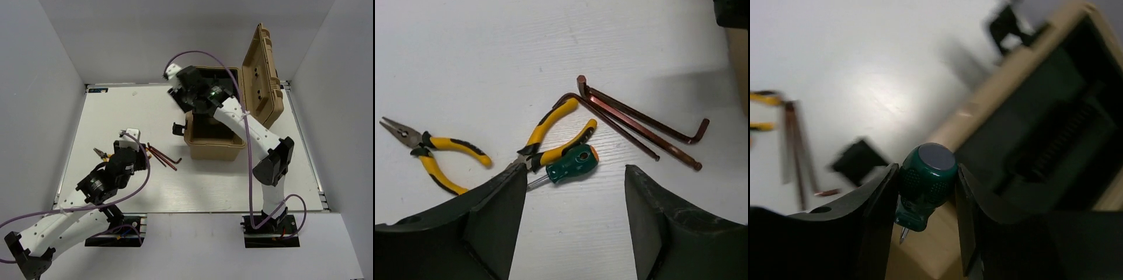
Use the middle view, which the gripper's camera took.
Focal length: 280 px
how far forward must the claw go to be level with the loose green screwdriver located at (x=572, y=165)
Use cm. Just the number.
9.4
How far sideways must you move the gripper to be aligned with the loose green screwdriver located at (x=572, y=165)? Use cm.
left 0.9
